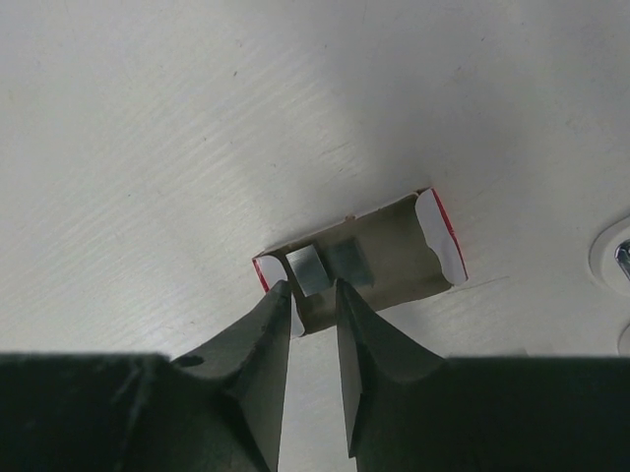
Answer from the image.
Query: is the point at column 246, row 327 nearer to camera compared to the point at column 600, row 79
Result: Yes.
Query: From the camera, how far is the point at column 450, row 156?
Result: Roughly 14.1 centimeters.
Query: Estimate the real-world distance between the point at column 220, row 166 and the point at column 597, row 179.
Result: Roughly 14.1 centimeters.
Query: How far is the point at column 597, row 179 from me, looking through this camera?
Result: Roughly 13.3 centimeters.
